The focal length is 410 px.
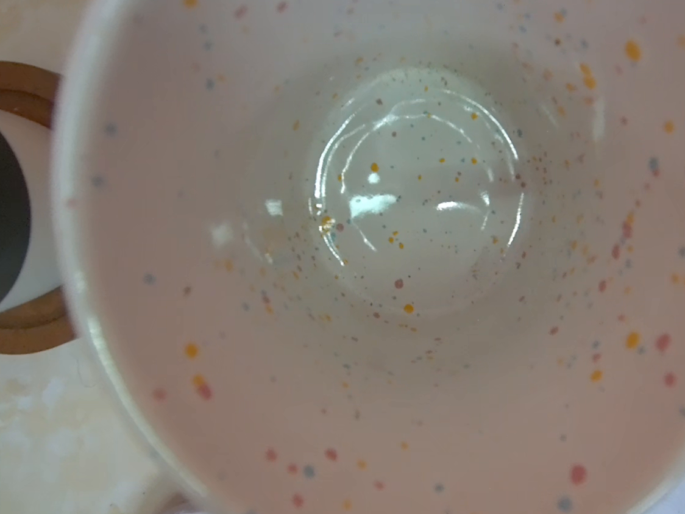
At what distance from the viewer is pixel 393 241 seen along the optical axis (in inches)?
5.39

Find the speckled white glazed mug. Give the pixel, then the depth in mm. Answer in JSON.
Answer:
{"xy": [416, 216], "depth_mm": 134}

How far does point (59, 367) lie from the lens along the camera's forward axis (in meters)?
0.210

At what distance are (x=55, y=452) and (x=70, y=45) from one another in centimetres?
16.5

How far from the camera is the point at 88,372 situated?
0.681 feet

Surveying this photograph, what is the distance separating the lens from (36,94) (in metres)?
0.186

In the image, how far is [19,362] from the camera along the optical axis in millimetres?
214

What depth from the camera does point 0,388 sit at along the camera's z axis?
8.57 inches

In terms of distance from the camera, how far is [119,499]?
0.212 m

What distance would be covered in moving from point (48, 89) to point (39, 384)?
0.389 feet

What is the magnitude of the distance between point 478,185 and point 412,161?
23 mm

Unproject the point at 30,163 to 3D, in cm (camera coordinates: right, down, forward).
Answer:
(-10.3, -3.1, 16.1)

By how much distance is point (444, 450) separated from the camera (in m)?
0.077

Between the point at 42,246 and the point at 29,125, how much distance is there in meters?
0.044

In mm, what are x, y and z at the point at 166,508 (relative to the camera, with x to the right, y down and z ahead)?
(-74, 102, 208)
